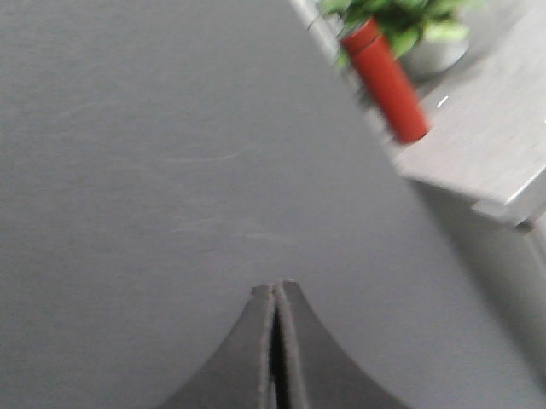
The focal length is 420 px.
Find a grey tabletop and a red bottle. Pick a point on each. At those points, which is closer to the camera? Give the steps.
Grey tabletop: pixel (486, 145), depth ≈ 60.4 cm
Red bottle: pixel (387, 82), depth ≈ 67.7 cm
Compare the depths: 60.4 < 67.7
Closer to the camera: grey tabletop
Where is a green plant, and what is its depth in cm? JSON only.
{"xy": [402, 16], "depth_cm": 76.9}
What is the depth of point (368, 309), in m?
0.269
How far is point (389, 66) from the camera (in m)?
0.670
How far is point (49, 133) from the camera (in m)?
0.171
